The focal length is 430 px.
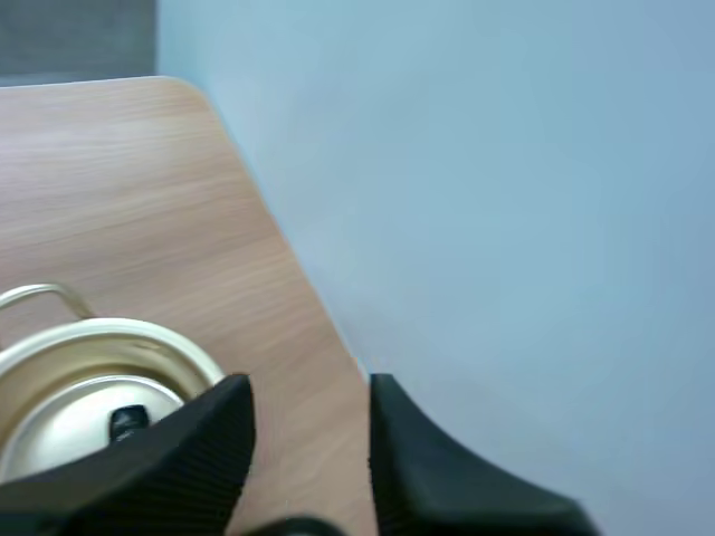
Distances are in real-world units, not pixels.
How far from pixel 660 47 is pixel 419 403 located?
283mm

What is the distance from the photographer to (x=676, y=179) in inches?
6.17

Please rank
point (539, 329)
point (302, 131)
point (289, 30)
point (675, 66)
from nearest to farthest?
point (675, 66), point (539, 329), point (289, 30), point (302, 131)

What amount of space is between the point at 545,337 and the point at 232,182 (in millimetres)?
339

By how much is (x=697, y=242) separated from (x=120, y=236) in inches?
15.82

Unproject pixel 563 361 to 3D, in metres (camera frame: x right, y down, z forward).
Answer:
(0.108, 0.047, 0.228)

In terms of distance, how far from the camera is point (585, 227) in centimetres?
19.1

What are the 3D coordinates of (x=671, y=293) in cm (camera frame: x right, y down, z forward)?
(12.8, 0.8, 17.6)

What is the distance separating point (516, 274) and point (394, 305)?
0.399 ft

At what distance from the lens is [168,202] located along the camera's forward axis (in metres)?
0.41

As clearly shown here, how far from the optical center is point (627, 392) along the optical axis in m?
0.21

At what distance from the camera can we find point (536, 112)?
18.9cm

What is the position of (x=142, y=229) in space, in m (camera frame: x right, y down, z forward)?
(-0.196, -0.039, 0.388)

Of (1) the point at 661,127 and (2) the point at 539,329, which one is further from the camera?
(2) the point at 539,329

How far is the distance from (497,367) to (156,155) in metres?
0.37

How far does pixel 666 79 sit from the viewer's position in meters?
0.15

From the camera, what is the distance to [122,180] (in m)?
0.40

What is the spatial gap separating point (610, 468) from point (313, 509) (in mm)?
223

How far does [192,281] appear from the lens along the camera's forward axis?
0.39 meters

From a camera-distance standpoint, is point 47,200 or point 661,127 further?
point 47,200

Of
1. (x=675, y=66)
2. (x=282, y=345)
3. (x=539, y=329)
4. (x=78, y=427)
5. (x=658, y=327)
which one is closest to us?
(x=675, y=66)

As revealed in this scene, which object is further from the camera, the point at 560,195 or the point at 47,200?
the point at 47,200

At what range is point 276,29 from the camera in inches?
12.91
